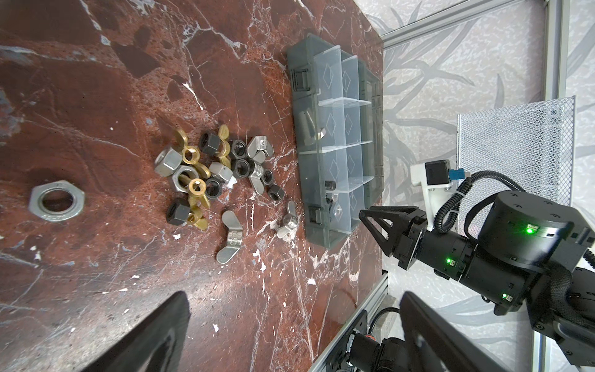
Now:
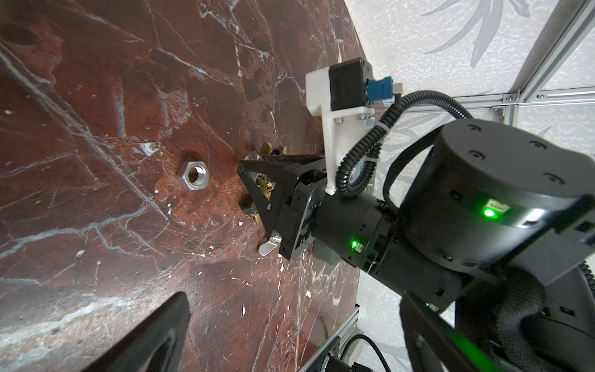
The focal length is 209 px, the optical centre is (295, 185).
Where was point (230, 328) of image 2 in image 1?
[200, 351]
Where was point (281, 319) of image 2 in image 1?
[277, 318]
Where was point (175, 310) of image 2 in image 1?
on the gripper
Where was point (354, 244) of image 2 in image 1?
moved
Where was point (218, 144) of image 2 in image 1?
[98, 149]
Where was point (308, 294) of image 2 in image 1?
[311, 282]
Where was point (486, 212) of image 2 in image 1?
moved
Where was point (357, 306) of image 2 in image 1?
[385, 272]
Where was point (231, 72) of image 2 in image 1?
[88, 42]
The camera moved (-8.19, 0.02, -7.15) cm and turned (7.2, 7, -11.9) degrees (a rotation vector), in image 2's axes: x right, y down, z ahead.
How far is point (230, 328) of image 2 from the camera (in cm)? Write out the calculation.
Same point in image 1: (200, 351)
Lens distortion: small, but non-square pixels can throw off triangulation
Depth by eye ~ 25.8 cm
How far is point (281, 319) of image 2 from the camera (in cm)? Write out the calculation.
Same point in image 1: (277, 318)
Lens distortion: small, but non-square pixels can throw off triangulation
Depth by eye ~ 35.2 cm
